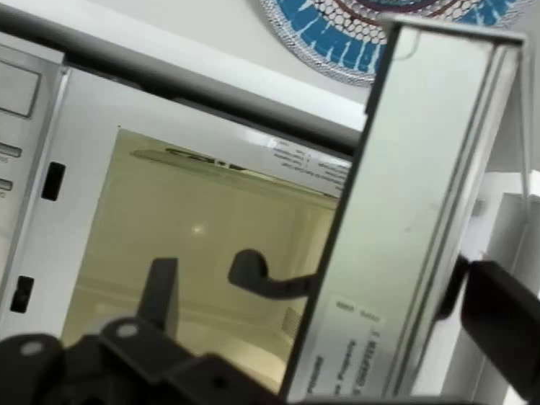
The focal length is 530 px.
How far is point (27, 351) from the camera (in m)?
0.10
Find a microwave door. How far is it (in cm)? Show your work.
Position in the image: (408, 207)
Edge pixels: (341, 201), (464, 233)
Span in the image = √((464 - 341)² + (233 - 201)²) = 127 px
Actual span ≈ 3.5 cm
Distance = focal length × actual span / span in the image = 530 × 3.5 / 127 = 14.6 cm
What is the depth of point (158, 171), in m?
0.72
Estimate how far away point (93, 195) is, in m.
0.37
